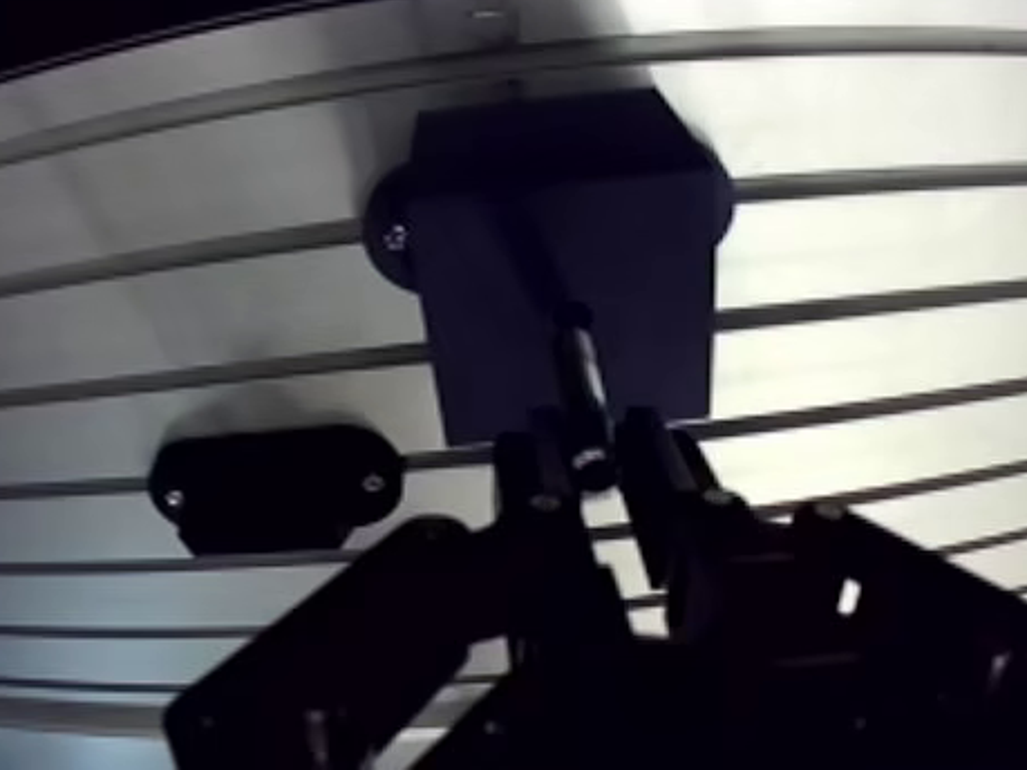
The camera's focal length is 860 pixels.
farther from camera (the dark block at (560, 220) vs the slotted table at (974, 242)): The slotted table
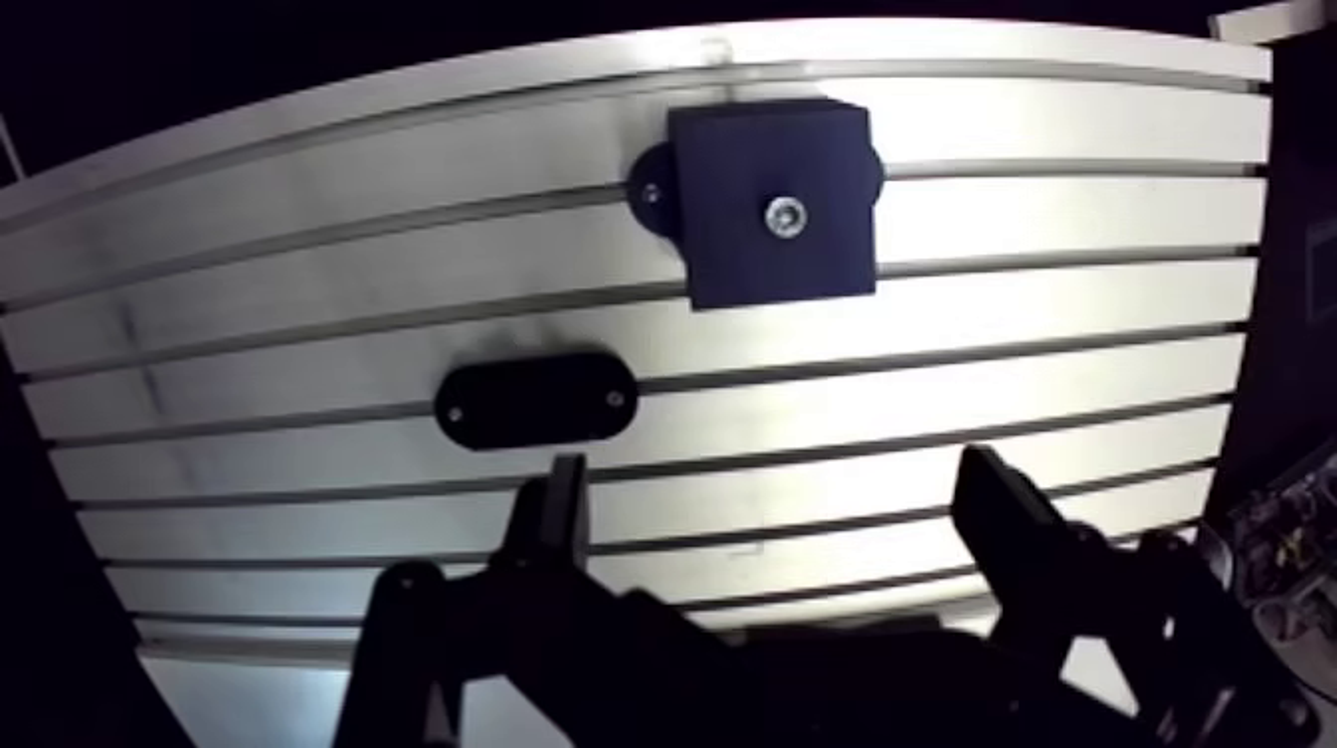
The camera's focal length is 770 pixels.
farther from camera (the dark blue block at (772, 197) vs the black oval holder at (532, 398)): The black oval holder
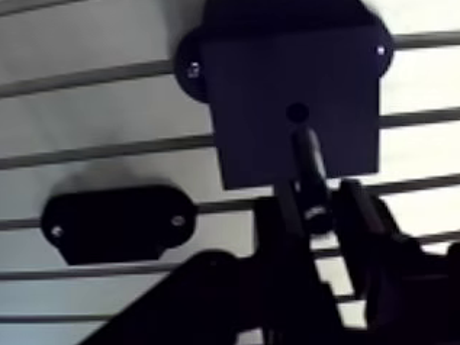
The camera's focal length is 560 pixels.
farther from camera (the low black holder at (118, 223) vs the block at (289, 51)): The low black holder
